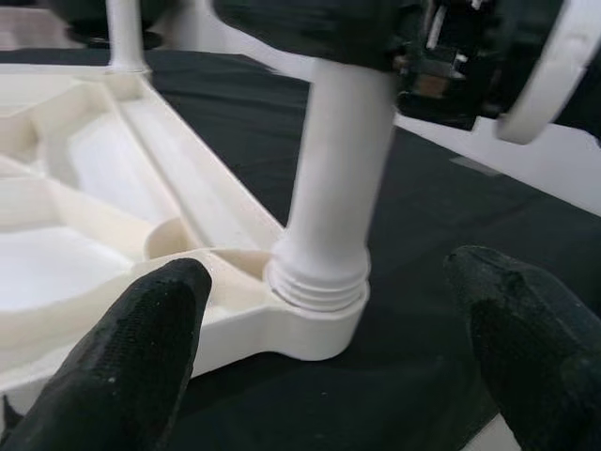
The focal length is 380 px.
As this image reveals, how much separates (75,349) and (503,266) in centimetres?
8.3

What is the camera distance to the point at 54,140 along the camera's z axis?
1.274ft

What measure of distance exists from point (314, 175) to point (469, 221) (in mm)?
280

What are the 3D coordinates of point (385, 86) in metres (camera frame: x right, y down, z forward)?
(0.030, -0.052, 0.142)

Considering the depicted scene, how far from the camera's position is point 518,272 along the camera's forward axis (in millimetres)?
75

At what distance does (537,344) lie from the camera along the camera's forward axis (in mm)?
66

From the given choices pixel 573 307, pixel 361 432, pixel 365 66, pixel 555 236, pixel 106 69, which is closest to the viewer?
pixel 573 307

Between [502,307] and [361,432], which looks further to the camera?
[361,432]

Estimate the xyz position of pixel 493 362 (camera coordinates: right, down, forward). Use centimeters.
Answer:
(3.8, 2.7, 7.6)

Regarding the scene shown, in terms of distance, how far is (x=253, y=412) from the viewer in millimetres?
190

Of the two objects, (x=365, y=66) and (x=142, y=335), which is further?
(x=365, y=66)

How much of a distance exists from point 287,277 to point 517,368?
0.442ft

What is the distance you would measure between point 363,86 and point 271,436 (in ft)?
0.53

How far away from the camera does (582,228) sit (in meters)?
0.42

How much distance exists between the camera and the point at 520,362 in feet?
0.23

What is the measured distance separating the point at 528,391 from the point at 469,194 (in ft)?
1.37

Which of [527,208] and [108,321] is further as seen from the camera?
[527,208]

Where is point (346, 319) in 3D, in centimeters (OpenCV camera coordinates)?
(2.3, 5.0, 20.5)

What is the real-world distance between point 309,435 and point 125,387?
0.15m

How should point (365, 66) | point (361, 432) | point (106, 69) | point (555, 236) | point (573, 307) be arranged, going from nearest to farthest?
point (573, 307) < point (365, 66) < point (361, 432) < point (555, 236) < point (106, 69)

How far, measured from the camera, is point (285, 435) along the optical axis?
183 mm

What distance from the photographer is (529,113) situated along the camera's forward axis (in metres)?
0.11

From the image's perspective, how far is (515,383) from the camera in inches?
2.78
